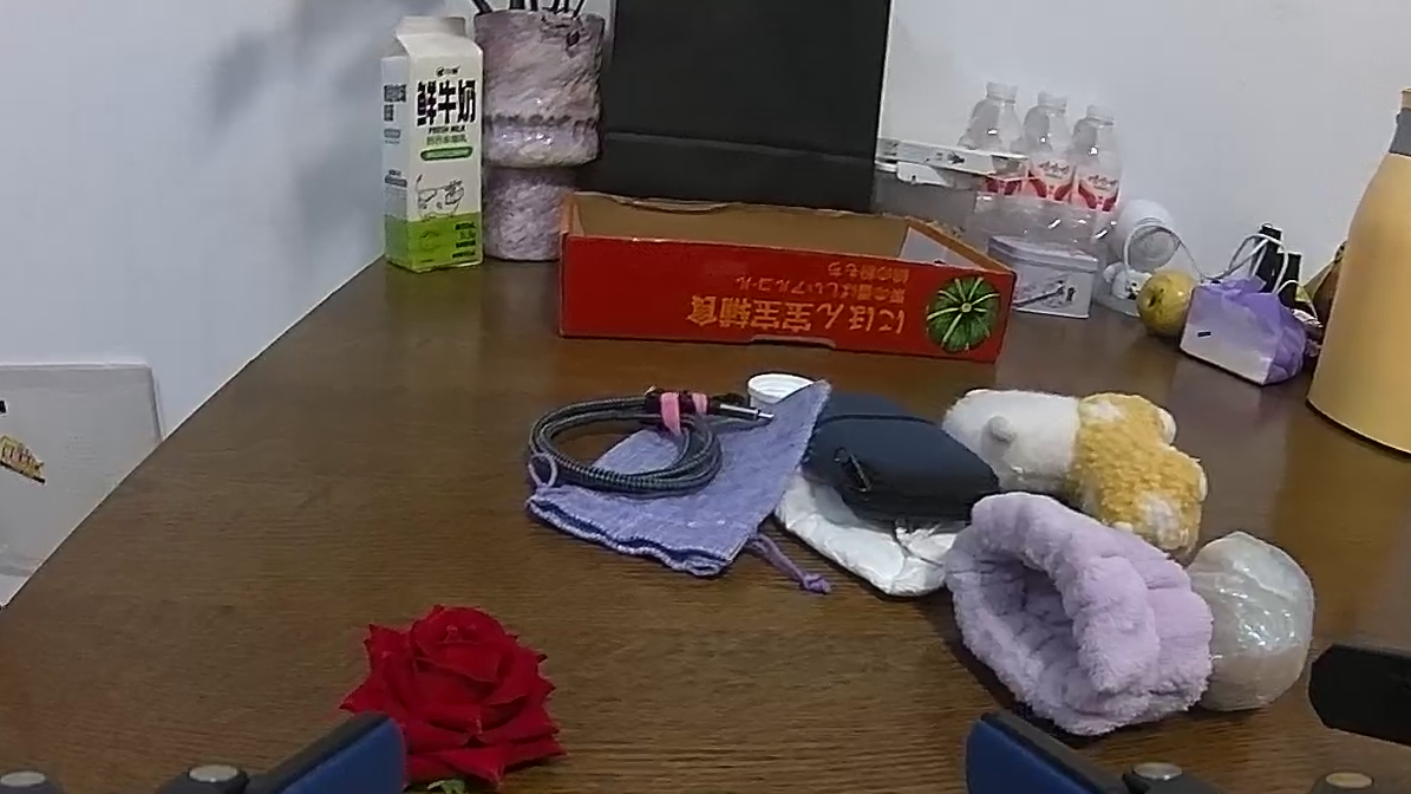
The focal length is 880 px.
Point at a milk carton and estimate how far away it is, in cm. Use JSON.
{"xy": [431, 70], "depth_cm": 67.3}
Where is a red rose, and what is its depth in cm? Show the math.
Position in the image: (464, 688)
Edges: (425, 617), (470, 777)
Size in pixels = √((470 - 425)² + (777 - 617)²) = 166 px
Real size ≈ 4.4 cm
Distance = focal length × real size / size in pixels = 880 × 4.4 / 166 = 23.3 cm
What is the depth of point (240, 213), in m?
0.869
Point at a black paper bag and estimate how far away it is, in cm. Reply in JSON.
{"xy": [746, 64], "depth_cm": 73.2}
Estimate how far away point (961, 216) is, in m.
0.808
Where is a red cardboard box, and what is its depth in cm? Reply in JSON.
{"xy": [641, 267], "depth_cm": 56.8}
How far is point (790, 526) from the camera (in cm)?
36.1
